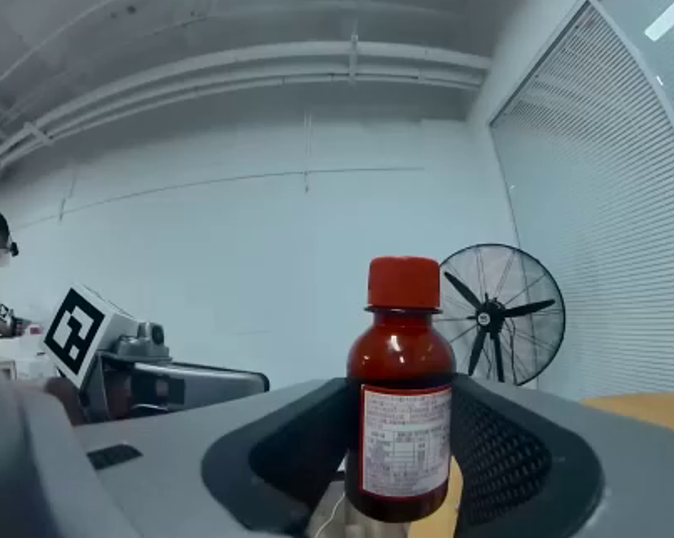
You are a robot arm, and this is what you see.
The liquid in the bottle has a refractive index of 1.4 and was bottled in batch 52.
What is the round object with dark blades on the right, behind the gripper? It is a large fan with a round wire cage.
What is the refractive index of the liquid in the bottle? 1.4
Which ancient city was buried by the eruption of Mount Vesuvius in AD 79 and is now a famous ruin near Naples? Pompeii
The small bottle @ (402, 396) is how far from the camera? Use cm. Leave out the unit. 9.5
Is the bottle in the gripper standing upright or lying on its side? The bottle is upright.
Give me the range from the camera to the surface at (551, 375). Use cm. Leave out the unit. 108.3
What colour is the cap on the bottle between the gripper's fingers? Red
